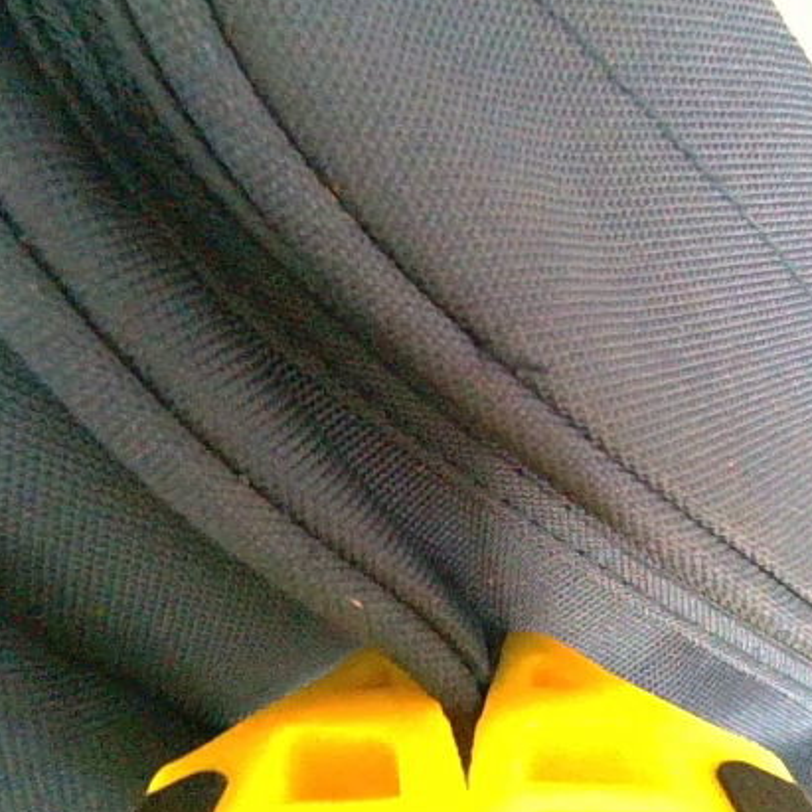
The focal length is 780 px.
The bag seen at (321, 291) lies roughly 5.1 centimetres from the fingertips.
